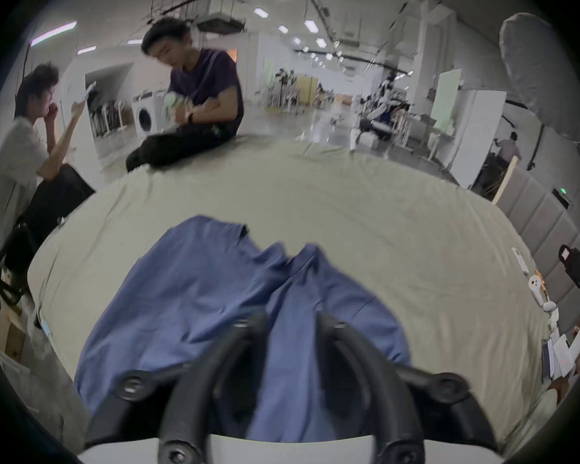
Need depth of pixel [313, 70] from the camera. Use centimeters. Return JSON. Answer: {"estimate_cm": 476}
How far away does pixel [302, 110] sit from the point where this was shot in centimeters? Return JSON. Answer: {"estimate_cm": 498}
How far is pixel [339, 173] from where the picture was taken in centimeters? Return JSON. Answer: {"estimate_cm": 61}
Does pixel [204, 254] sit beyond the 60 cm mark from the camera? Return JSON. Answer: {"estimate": false}
